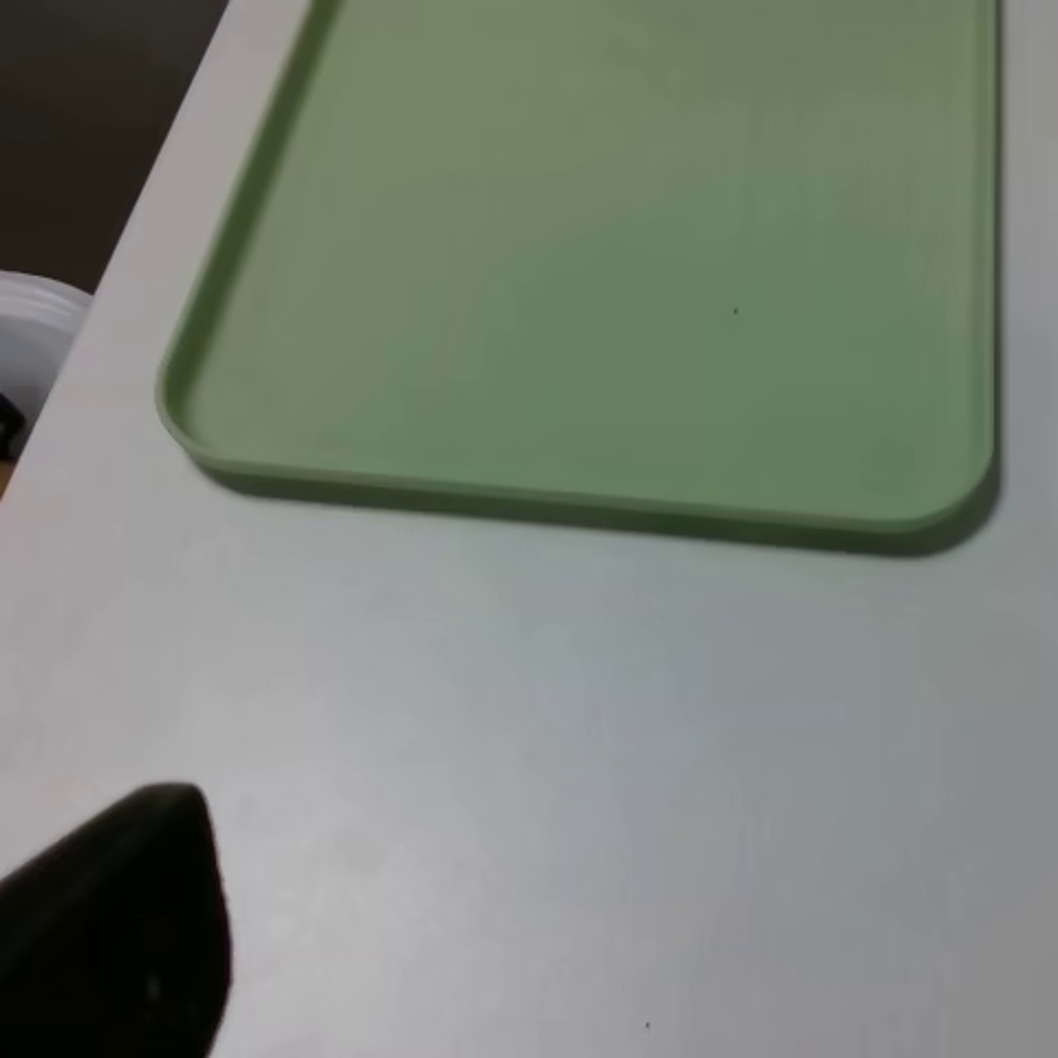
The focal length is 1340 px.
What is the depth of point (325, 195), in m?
0.48
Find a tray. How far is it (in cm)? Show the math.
Position in the image: (598, 243)
Opposite edges: (209, 270), (998, 277)
Span in the image = sqrt((998 - 209)^2 + (277 - 270)^2) = 789 px
Real span ≈ 26.8 cm
Distance = focal length * real span / span in the image = 1340 * 26.8 / 789 = 45.5 cm
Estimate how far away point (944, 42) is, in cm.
52.6
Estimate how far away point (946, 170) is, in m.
0.49
